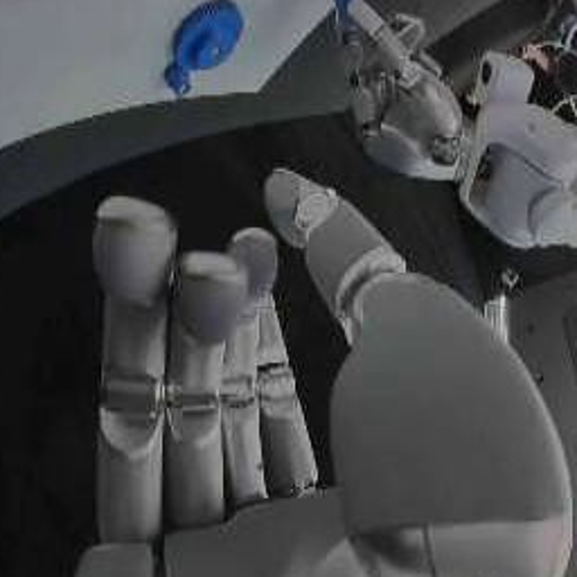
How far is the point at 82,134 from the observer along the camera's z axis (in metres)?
0.249

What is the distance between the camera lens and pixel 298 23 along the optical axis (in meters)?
0.283

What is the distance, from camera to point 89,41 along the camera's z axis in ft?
0.512

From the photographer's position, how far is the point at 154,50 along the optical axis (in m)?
0.205

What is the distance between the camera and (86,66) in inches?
6.78

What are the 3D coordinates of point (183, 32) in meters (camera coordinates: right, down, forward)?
(-0.082, -0.156, 0.198)

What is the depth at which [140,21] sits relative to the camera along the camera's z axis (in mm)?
172

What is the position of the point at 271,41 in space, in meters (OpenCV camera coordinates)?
(-0.022, -0.210, 0.288)

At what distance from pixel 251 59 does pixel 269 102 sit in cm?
15.6

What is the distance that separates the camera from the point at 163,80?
0.798ft

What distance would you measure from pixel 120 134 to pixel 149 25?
0.465ft

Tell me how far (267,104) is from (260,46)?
172 millimetres

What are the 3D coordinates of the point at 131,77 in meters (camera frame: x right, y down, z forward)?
(-0.131, -0.139, 0.215)

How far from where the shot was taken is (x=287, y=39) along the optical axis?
0.301 m

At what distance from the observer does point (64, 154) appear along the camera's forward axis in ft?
0.823
